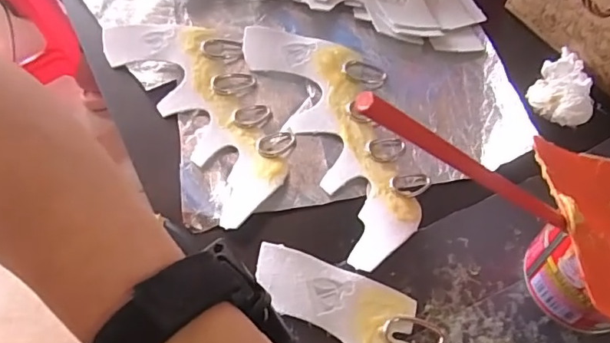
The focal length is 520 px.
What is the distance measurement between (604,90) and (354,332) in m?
0.255

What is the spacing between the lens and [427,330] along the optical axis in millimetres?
289

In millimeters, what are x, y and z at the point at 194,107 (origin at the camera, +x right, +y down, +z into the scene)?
(-80, -47, 383)

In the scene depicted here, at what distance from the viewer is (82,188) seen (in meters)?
0.219

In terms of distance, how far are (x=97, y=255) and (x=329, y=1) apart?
0.993 ft

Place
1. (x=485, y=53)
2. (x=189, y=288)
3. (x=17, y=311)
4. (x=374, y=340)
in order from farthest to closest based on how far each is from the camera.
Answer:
(x=17, y=311)
(x=485, y=53)
(x=374, y=340)
(x=189, y=288)

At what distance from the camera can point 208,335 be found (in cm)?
20.1

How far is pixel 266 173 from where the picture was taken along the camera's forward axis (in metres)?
0.342

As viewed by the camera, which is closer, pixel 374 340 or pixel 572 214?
pixel 572 214

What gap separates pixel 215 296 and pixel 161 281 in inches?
0.87

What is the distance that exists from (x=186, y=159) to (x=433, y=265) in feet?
0.586

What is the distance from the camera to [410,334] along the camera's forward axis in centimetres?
28.7

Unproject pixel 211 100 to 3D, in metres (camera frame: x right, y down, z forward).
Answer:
(-0.068, -0.052, 0.385)

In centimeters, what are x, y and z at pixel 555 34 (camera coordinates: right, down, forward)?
(19.1, -10.4, 39.3)

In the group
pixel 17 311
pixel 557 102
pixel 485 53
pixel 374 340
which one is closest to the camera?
pixel 374 340

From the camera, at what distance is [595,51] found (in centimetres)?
36.4

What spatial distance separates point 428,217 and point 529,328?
86mm

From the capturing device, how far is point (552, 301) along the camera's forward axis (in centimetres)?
27.7

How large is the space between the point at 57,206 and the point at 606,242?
23.3 cm

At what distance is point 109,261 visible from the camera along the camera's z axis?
20.8cm

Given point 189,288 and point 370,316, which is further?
point 370,316

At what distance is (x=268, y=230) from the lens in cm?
33.1
